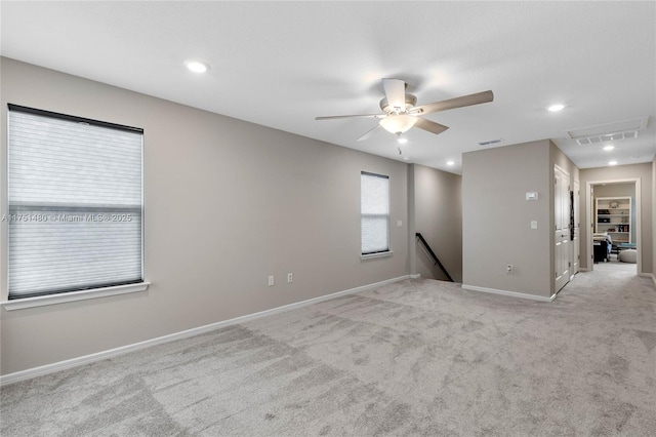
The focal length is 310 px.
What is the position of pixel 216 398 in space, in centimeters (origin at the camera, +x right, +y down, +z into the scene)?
(-79, 128, 224)

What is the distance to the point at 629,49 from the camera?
7.35 ft

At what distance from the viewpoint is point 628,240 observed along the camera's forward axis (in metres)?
10.8

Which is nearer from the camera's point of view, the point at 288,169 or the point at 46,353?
the point at 46,353

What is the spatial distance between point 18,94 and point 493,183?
19.6 ft

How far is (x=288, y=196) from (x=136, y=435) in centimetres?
305

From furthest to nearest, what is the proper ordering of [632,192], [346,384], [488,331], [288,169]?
[632,192] > [288,169] > [488,331] > [346,384]

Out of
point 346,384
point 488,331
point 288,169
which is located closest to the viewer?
point 346,384

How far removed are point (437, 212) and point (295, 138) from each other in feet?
14.3

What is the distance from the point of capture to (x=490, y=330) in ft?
11.6

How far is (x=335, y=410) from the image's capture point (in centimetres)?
208

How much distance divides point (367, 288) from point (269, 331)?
8.11ft

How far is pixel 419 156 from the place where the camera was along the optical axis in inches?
236

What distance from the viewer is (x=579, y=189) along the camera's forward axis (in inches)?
293

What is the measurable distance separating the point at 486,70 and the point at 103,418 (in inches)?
147

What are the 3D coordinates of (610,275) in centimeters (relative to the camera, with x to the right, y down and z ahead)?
(618, 124, 688)

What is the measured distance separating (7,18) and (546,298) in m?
6.46

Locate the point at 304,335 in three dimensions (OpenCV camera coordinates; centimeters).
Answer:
(-25, 127, 341)

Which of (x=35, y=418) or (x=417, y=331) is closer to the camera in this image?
(x=35, y=418)

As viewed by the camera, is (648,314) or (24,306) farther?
(648,314)

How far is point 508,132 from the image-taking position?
14.4ft

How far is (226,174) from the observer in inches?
147

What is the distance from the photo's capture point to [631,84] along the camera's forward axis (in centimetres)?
280
